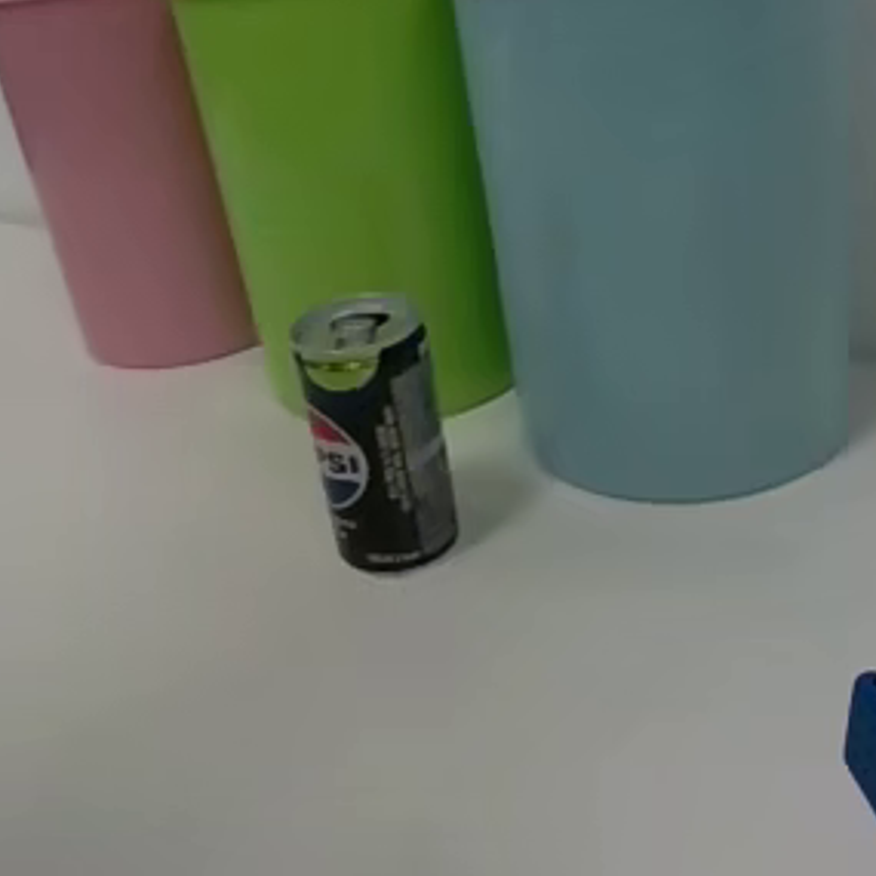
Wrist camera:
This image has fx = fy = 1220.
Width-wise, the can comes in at 5 cm.
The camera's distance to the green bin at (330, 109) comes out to 54 cm.
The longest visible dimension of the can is 11 cm.
